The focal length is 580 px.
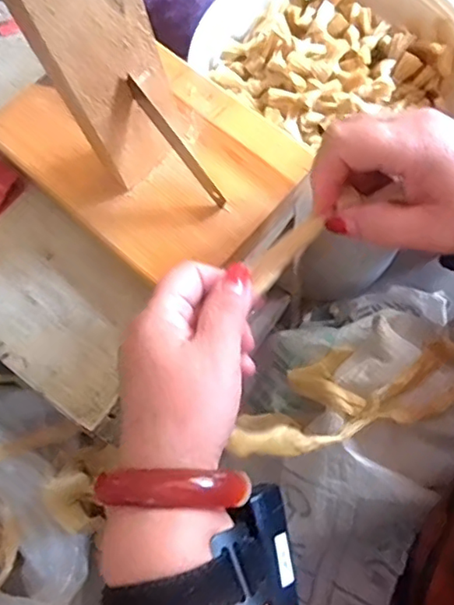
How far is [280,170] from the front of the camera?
0.390 m

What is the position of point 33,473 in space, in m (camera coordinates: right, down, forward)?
(-0.248, 0.220, 0.782)

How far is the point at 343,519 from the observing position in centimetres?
53.1

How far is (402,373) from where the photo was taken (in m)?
0.543

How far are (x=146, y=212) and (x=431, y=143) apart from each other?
194 mm

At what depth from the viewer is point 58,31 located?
271mm

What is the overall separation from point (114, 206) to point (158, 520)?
0.713 feet

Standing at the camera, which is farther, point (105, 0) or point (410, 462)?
point (410, 462)

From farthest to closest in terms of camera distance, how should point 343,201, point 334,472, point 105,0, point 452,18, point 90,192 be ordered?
point 452,18, point 334,472, point 90,192, point 343,201, point 105,0

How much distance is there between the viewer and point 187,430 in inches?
10.17

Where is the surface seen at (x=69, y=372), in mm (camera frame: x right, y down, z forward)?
(-101, 45, 386)

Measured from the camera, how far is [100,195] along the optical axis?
0.400 meters

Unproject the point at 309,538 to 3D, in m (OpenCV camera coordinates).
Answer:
(0.077, 0.218, 0.543)

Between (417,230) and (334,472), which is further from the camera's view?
(334,472)

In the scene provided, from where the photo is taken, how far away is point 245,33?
641mm

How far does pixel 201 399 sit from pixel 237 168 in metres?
0.187

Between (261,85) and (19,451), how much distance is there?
1.822ft

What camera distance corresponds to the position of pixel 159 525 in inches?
9.88

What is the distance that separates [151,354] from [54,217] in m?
0.198

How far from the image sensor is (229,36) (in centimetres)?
64.2

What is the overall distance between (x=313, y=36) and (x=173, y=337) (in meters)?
0.458

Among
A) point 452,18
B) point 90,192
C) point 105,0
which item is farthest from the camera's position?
point 452,18

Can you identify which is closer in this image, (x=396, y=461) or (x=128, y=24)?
(x=128, y=24)
